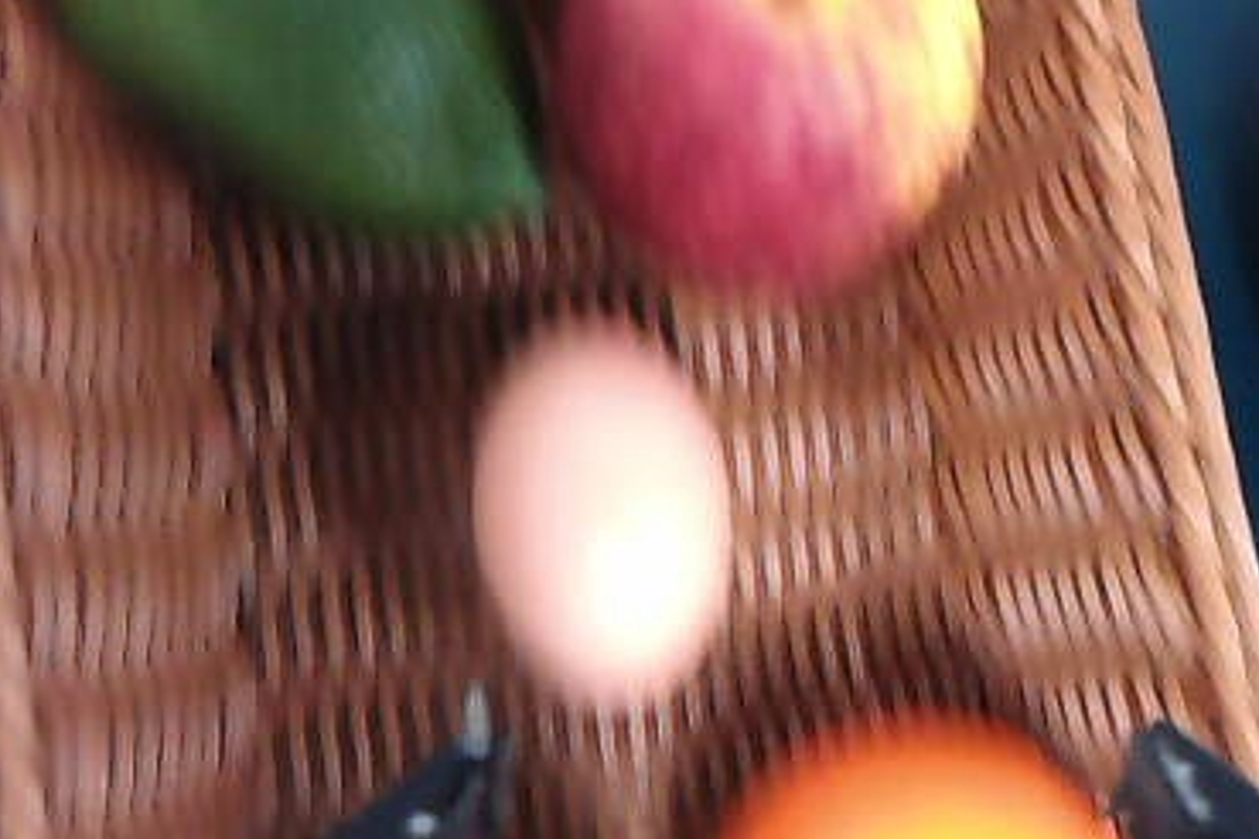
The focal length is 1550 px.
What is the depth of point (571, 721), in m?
0.279
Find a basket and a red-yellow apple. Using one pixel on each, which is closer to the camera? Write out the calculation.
Basket: pixel (185, 407), depth ≈ 26.3 cm
Red-yellow apple: pixel (769, 5), depth ≈ 23.2 cm
Comparison: 23.2 < 26.3
Answer: red-yellow apple
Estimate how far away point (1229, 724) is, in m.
0.252
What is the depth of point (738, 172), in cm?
23.6
